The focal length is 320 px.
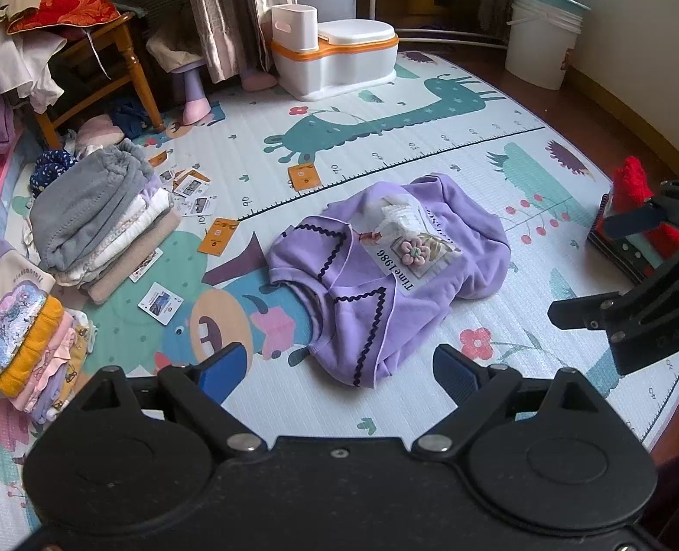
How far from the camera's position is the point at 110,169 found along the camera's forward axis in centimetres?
39.7

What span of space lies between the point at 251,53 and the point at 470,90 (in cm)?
71.0

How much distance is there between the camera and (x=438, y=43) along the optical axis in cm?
111.1

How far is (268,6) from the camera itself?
699 millimetres

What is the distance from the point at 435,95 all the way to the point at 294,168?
0.540 metres

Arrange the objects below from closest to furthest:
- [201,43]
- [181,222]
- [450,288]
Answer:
[450,288] → [181,222] → [201,43]

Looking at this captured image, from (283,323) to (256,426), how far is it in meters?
0.159

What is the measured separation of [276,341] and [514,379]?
0.406 meters

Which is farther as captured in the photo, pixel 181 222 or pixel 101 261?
pixel 181 222

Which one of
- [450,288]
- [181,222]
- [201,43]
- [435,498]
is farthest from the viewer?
[201,43]

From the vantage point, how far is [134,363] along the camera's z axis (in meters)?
0.438

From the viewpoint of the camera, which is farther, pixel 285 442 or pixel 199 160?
pixel 199 160

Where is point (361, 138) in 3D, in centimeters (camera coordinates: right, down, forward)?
(5.1, -32.7, 71.7)

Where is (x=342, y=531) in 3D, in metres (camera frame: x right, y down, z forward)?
(0.000, 0.040, 0.039)

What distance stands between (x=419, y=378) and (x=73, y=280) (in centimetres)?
55.8

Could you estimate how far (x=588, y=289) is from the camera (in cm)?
47.1

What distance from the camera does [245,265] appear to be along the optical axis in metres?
0.532

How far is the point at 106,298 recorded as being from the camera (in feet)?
1.619

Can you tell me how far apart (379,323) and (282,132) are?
57.3cm

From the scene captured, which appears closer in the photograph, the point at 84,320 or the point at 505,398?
the point at 505,398

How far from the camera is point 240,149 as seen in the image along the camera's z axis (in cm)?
72.1

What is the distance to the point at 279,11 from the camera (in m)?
0.676

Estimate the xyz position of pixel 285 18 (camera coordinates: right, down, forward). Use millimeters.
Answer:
(-148, -707, 668)
